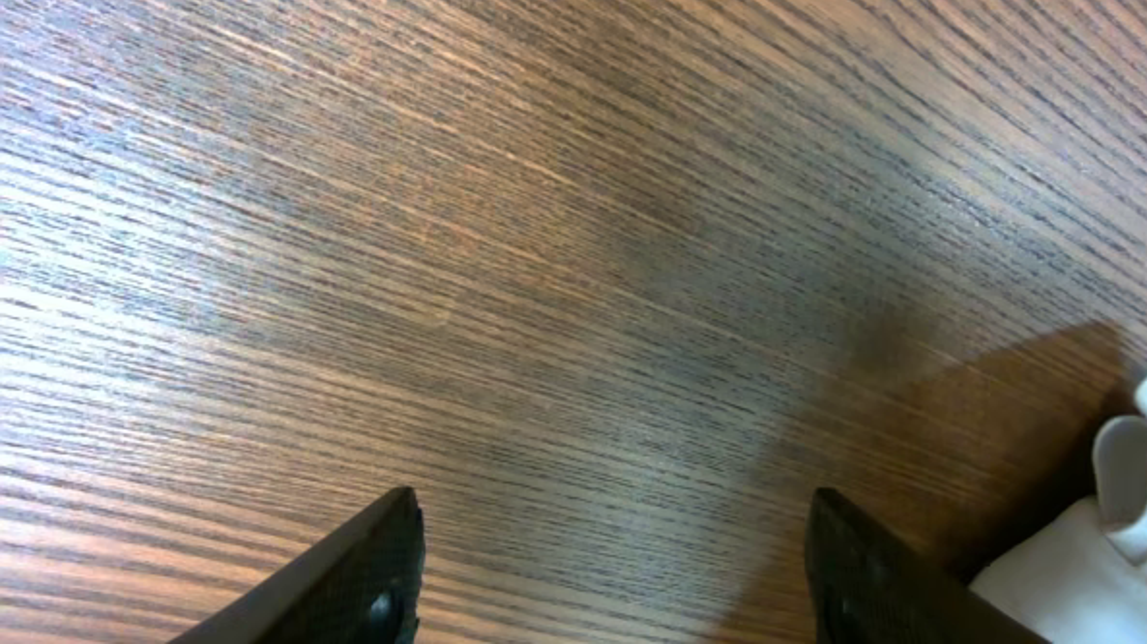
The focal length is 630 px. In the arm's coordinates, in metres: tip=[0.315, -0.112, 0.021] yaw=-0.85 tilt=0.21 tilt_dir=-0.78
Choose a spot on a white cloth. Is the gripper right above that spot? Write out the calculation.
White cloth: at (1124, 575)
Spot straight below the gripper: (580, 392)
Error right in the image ~ 0.134 m
Error up in the image ~ -0.058 m
Image right, in the arm's axes = (cos(yaw), sin(yaw)) = (cos(-0.85), sin(-0.85)) = (0.660, -0.751)
Image up, in the arm's axes = (-sin(yaw), cos(yaw)) = (0.751, 0.660)
Move = error right * image right + error up * image up = 0.134 * (0.660, -0.751) + (-0.058) * (0.751, 0.660) = (0.045, -0.139) m
Goal = tip + move = (0.315, -0.112) + (0.045, -0.139) = (0.360, -0.251) m
Distance to move = sqrt(0.045**2 + (-0.139)**2) = 0.146 m
Lined up (within 0.02 m)? 0.146 >= 0.02, so no
